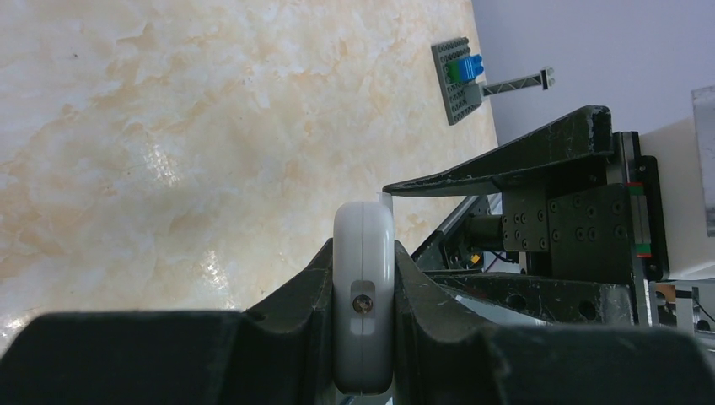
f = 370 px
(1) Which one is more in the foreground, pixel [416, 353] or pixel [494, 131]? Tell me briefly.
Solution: Pixel [416, 353] is the nearer one.
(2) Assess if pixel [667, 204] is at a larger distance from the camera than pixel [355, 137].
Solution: no
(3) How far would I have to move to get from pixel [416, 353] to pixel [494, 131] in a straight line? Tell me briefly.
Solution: Looks like 77.5 cm.
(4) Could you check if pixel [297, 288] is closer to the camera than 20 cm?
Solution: yes
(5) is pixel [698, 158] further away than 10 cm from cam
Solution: yes
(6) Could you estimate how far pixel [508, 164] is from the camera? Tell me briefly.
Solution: I'd say 18.0 cm.
